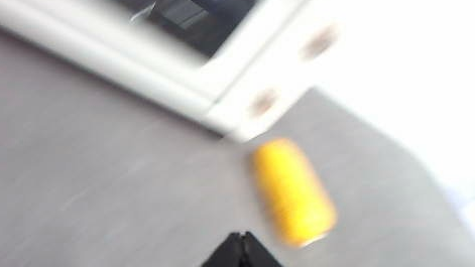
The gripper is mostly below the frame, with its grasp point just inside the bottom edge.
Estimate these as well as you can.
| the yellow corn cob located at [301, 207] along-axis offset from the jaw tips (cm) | 28.3 |
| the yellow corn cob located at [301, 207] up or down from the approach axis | down |
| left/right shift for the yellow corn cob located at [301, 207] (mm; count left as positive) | -56 |
